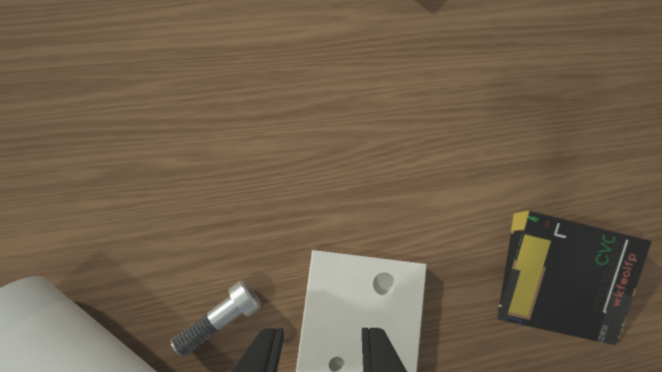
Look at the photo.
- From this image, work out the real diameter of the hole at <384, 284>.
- about 0.011 meters
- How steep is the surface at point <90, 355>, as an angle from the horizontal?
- about 57°
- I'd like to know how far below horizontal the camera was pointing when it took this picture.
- about 80°
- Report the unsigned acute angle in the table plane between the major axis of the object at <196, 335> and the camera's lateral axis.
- about 36°
